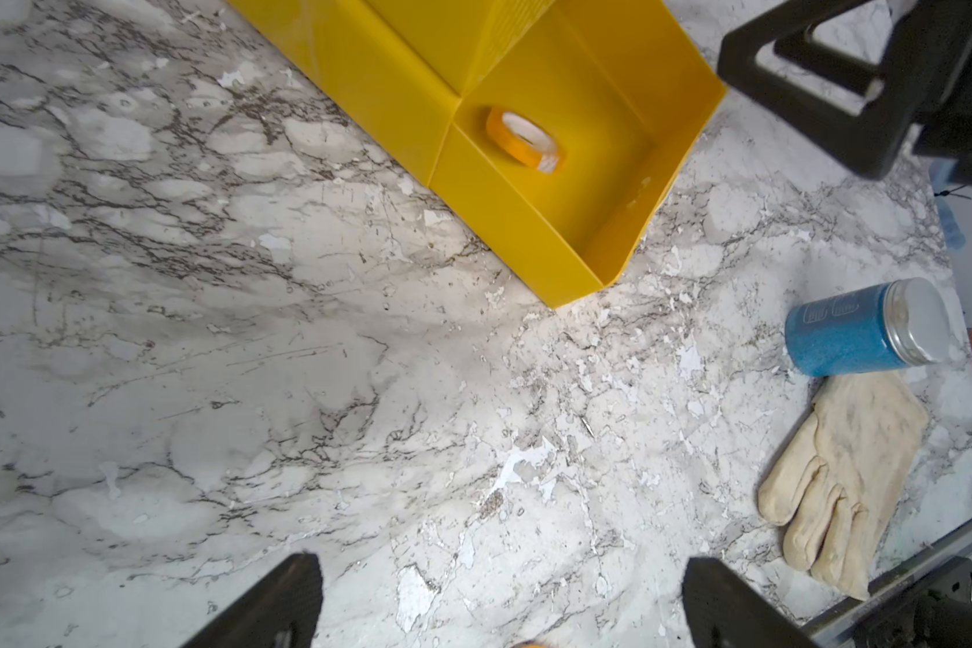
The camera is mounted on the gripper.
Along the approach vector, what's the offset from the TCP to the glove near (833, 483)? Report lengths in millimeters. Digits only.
193
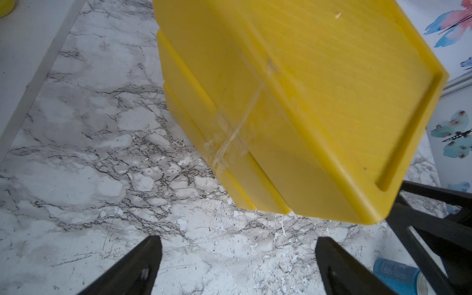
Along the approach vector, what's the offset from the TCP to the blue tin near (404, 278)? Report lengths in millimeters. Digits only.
110
